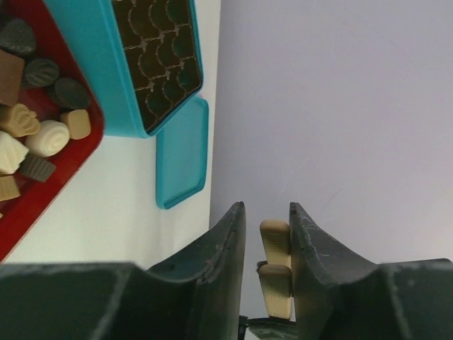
Say someone nudges the red tray near (21, 209) straight toward the middle of the picture. Would it slide left or right?
right
From the camera's view, which side of the teal lid near (181, 139) should I push, left or right, to slide it away from the chocolate near (66, 92)?
left
Comparing closeness to the camera, which of these claims is a mistake: the teal lid near (181, 139) is nearer or the chocolate near (66, 92) is nearer?
the teal lid is nearer
If paper is unrolled rightward across the image from beyond both, which of the chocolate near (66, 92) or the teal lid near (181, 139) vanishes under it first?
the chocolate
To move the red tray near (21, 209) farther from the middle of the picture, which way would it have to go, left or right?
left
